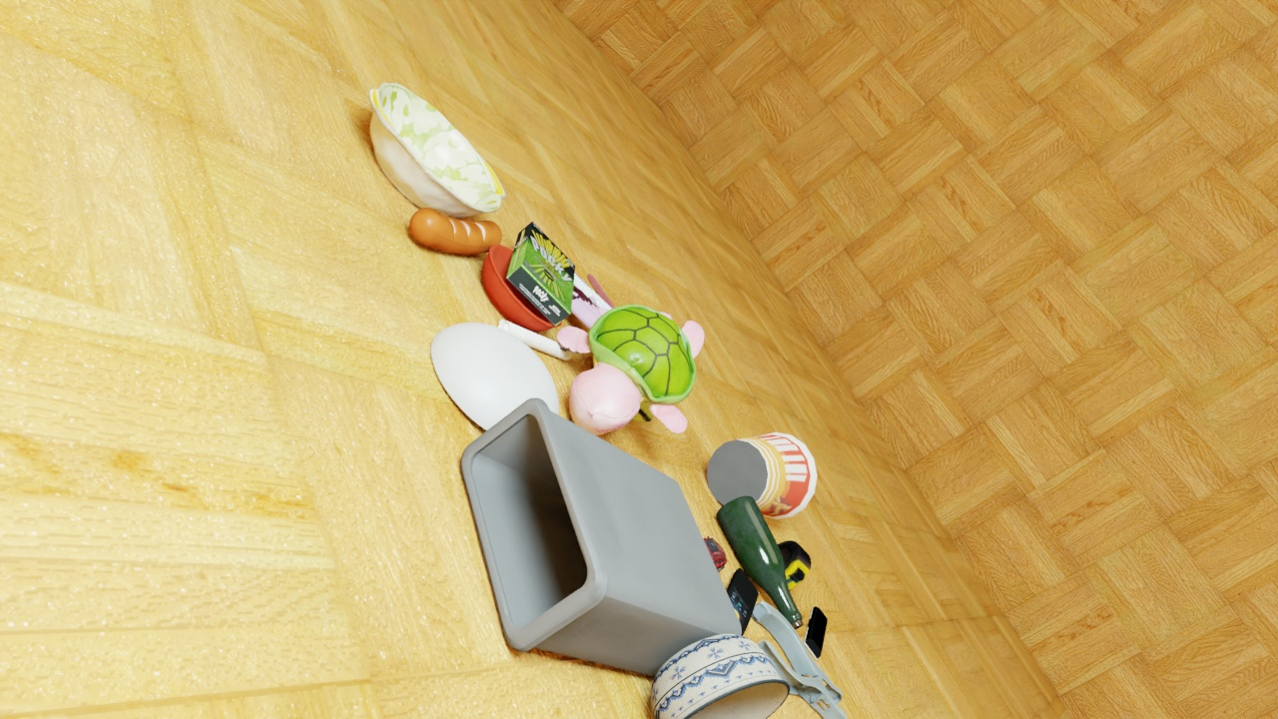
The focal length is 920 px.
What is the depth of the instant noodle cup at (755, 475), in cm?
128.2
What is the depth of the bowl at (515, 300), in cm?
107.7
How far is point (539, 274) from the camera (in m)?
1.088
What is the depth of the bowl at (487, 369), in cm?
88.8
